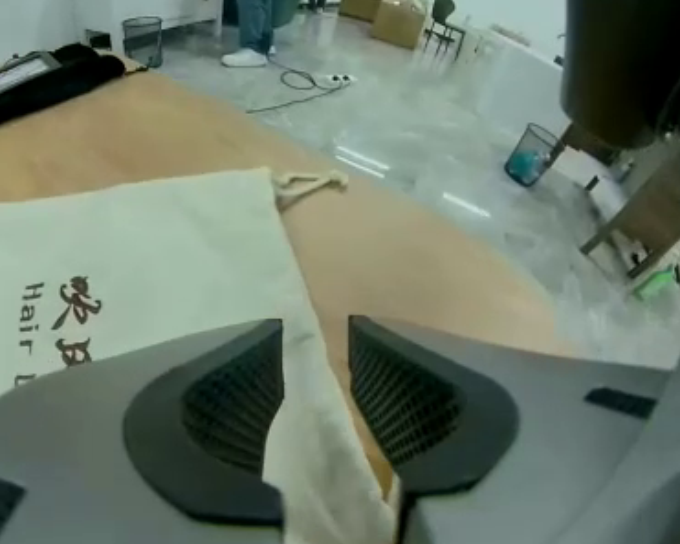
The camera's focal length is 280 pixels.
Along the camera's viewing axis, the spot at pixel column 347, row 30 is 2.35 meters out.
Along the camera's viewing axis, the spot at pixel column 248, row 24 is 1.08 meters out.
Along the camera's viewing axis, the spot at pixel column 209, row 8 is 1.20 meters out.
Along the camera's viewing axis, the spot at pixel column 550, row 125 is 1.54 meters out.
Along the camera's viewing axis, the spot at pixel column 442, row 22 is 2.36 meters out.
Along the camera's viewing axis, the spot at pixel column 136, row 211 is 0.16 meters out.
